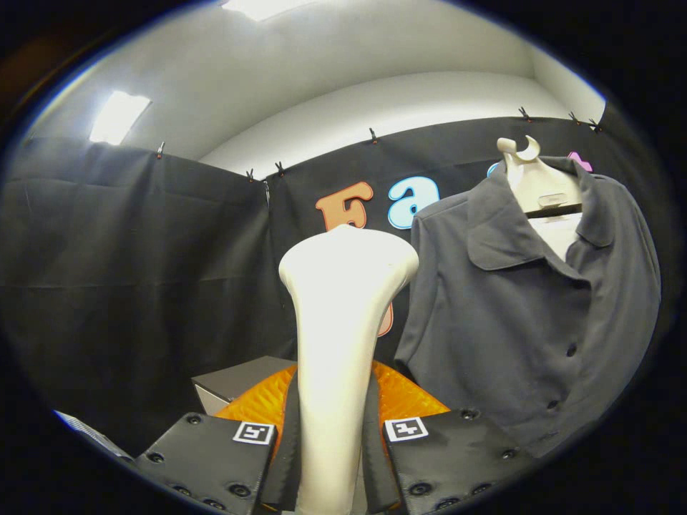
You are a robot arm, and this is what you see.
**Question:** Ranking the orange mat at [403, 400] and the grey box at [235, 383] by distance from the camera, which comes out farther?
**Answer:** The grey box.

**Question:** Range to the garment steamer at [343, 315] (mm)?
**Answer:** 113 millimetres.

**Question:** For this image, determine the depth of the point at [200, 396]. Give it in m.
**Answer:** 0.434 metres.

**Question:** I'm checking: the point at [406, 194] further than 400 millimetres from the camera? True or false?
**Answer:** True.

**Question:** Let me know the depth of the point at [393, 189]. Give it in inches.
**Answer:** 39.1 inches.

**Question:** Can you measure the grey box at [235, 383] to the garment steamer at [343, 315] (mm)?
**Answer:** 559 millimetres.

